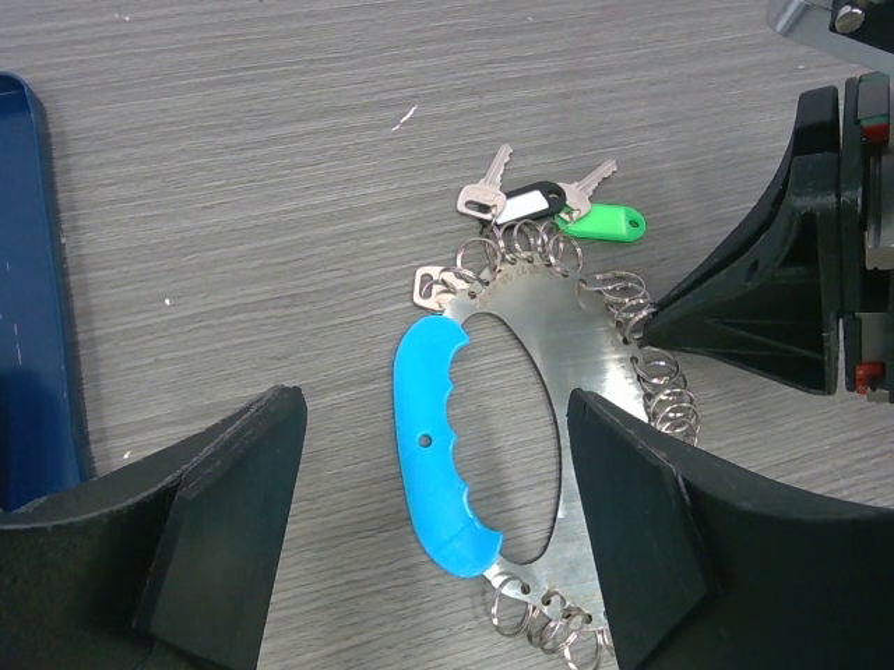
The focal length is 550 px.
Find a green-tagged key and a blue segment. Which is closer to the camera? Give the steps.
Green-tagged key: pixel (606, 222), depth ≈ 28.7 cm
Blue segment: pixel (451, 533), depth ≈ 22.8 cm
Depths: 22.8 < 28.7
Answer: blue segment
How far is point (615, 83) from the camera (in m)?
0.33
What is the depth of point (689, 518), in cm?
7.9
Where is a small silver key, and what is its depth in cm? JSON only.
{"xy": [482, 201], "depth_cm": 28.7}
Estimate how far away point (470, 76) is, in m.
0.32
